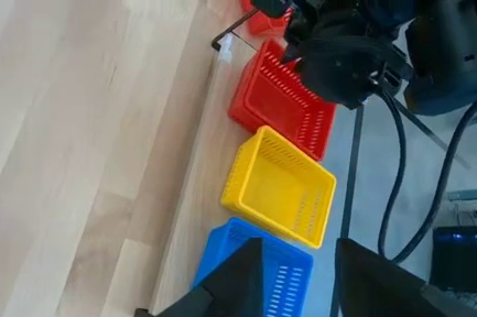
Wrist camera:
In camera coordinates, the red basket near (274,102) has a depth of fifty-five centimetres.
The width across the yellow basket near (279,188) works out to sixteen centimetres.
